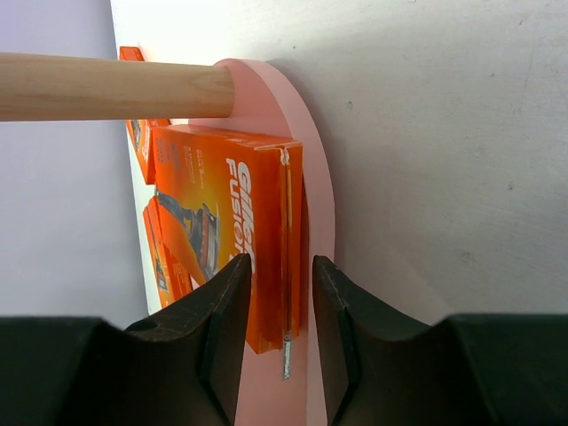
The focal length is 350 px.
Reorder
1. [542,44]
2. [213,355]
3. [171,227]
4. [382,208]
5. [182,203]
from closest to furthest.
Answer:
[213,355], [542,44], [382,208], [182,203], [171,227]

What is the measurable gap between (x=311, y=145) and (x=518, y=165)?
3.33 inches

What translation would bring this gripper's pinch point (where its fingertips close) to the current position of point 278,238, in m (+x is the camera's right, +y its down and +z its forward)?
(0.001, -0.007, 0.005)

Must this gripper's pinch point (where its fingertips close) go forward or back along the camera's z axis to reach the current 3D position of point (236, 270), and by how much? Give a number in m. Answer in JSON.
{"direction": "back", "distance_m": 0.030}

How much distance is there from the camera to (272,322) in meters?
0.168

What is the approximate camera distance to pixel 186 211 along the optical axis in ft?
0.775

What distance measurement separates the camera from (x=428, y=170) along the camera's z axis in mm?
135

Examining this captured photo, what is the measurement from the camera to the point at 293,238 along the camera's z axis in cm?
15.6

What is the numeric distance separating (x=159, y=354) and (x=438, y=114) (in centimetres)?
12.3

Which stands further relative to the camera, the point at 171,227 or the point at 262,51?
the point at 171,227

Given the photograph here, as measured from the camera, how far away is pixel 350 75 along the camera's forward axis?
0.527ft

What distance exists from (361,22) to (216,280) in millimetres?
125

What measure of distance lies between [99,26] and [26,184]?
32.5 centimetres

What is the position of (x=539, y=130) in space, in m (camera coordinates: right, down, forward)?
(0.076, -0.024, 0.102)

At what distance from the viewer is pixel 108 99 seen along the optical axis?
0.557ft

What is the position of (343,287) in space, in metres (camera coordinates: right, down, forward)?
(0.017, 0.022, 0.100)

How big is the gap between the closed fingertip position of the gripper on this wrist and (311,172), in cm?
4.2

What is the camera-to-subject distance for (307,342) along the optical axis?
0.178m

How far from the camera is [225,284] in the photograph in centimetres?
10.4

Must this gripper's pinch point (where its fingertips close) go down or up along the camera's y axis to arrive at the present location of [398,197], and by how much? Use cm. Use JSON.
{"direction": "up", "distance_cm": 2.5}

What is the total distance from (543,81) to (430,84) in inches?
1.44

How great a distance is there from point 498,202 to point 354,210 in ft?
0.223

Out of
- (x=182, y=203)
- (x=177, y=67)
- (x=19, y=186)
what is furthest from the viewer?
(x=19, y=186)

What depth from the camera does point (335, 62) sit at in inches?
6.57

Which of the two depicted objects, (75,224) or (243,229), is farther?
(75,224)

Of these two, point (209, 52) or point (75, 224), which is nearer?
point (209, 52)

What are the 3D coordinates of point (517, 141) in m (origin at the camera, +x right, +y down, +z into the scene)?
(0.073, -0.022, 0.107)
